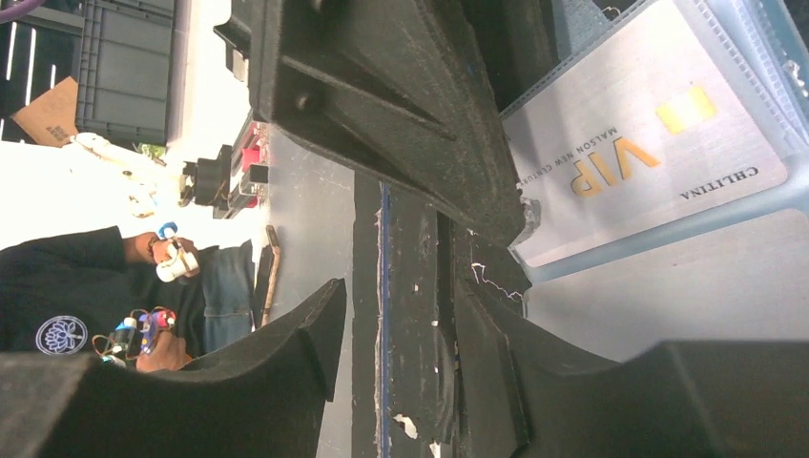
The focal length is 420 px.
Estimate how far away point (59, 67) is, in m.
2.056
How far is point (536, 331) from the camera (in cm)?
9.0
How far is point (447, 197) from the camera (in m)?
0.123
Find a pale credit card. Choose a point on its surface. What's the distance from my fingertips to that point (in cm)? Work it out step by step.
Where the fingertips would meet: pixel (399, 286), depth ≈ 14.9 cm
Pale credit card: pixel (641, 148), depth ≈ 12.4 cm
Ahead = object depth - fingertip depth = 12.4 - 14.9 = -2.5 cm
Right of the fingertips ≈ 7.3 cm
Down from the fingertips ≈ -4.5 cm
Distance = √(ahead² + right² + down²) = √((-2.5)² + 7.3² + (-4.5)²) = 8.9 cm
